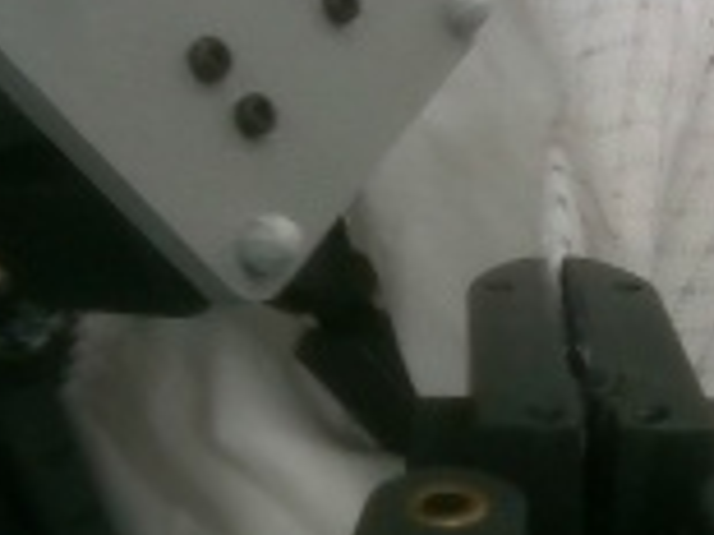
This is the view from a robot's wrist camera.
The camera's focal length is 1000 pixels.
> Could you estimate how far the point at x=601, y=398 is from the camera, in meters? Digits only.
0.081
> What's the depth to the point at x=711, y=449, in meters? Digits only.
0.076
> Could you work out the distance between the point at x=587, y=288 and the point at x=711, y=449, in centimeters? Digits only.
3.0
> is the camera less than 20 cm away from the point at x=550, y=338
Yes.
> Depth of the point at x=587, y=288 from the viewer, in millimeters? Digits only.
103
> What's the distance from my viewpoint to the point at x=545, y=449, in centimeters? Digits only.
7.7
